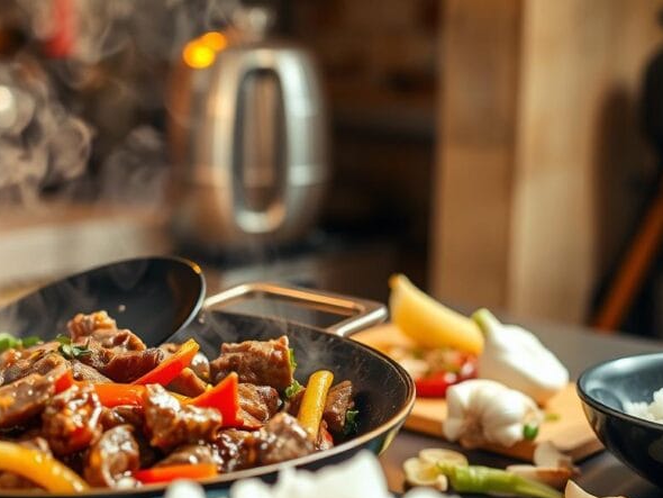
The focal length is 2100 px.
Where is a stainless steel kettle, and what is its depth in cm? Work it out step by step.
Pixel: (246, 139)
Endpoints: (244, 247), (251, 8)
Span in pixels = √((251 - 244)² + (247 - 8)²) = 239 px
True span ≈ 21.8 cm
Depth = focal length × true span / span in pixels = 2100 × 21.8 / 239 = 191.5 cm
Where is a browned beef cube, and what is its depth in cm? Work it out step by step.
Pixel: (256, 363)
Endpoints: (212, 362), (290, 364)
Span in pixels = √((290 - 212)² + (364 - 362)²) = 78 px
True span ≈ 3.4 cm
Depth = focal length × true span / span in pixels = 2100 × 3.4 / 78 = 91.5 cm
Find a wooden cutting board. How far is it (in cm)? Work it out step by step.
Pixel: (551, 429)
Endpoints: (355, 337), (601, 449)
Span in pixels = √((601 - 355)² + (449 - 337)²) = 270 px
True span ≈ 13.3 cm
Depth = focal length × true span / span in pixels = 2100 × 13.3 / 270 = 103.4 cm
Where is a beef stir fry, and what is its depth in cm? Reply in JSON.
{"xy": [58, 413], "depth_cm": 82.1}
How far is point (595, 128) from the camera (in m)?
1.92
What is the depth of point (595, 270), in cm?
197.4
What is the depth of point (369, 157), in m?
2.24
